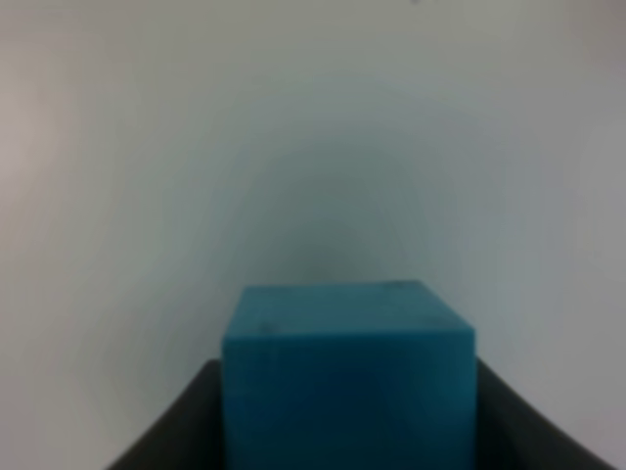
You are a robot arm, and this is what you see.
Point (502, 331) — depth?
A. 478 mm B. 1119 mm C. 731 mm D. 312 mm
D.
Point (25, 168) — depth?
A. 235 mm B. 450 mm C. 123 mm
A.
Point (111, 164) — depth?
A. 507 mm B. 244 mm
B.
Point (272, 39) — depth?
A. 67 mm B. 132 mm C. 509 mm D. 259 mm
D.
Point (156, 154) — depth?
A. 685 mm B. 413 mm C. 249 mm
C.
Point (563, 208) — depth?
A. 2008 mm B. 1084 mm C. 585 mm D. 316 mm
D.
